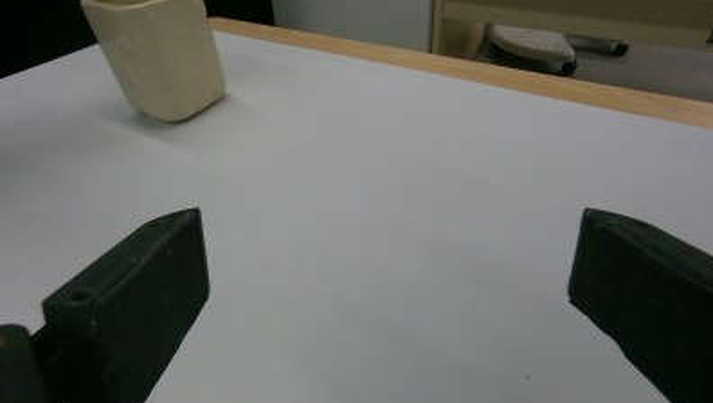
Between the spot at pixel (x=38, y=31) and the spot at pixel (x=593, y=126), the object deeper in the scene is the spot at pixel (x=38, y=31).
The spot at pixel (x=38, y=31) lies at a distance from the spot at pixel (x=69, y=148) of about 80.7 cm.
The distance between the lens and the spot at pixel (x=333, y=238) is 25.1 cm.
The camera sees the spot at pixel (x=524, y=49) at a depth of 167.0 cm.
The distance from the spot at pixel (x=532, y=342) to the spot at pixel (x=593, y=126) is 21.8 cm.
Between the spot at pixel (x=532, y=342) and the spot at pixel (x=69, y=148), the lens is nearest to the spot at pixel (x=532, y=342).
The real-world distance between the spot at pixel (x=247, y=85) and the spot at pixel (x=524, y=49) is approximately 159.1 cm.
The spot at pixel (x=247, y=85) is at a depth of 42.6 cm.
